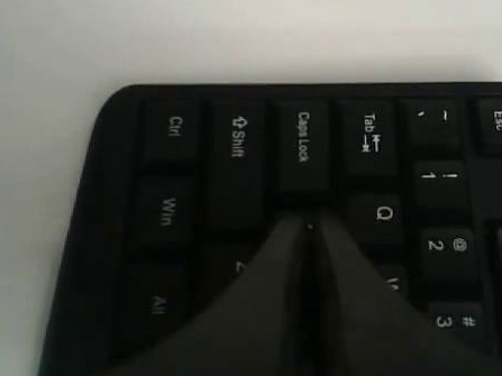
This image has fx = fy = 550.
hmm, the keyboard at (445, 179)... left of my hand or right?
For the keyboard, it's right.

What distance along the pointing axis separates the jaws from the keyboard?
Around 3.6 cm to go.

